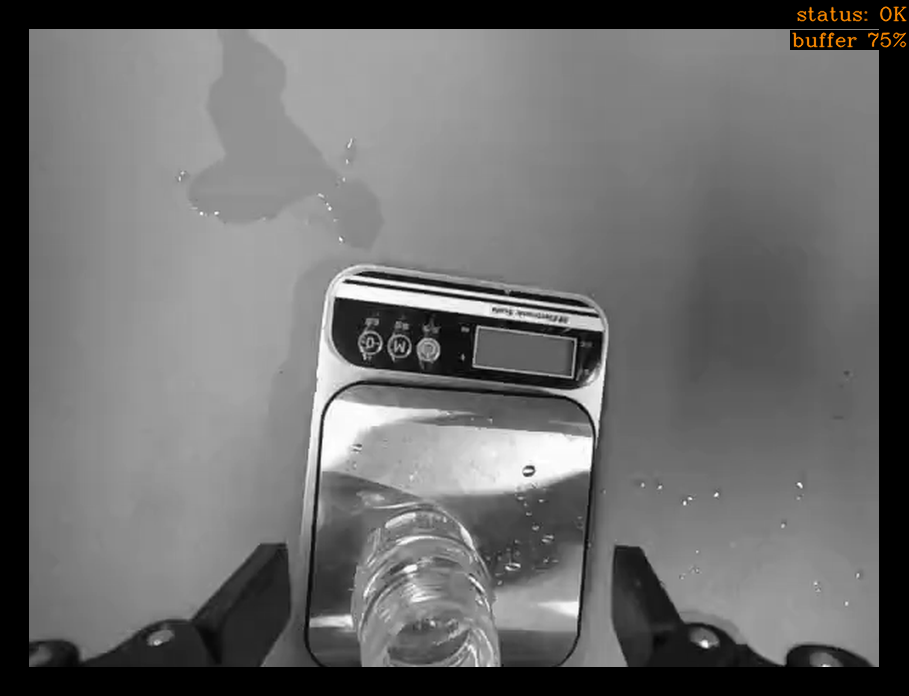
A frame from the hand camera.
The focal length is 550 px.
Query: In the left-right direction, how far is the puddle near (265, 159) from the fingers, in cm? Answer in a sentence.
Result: I'd say 10.6 centimetres to the left.
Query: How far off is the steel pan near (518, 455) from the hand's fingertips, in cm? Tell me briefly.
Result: Roughly 12.0 centimetres.
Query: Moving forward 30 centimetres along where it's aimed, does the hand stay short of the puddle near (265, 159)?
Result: No
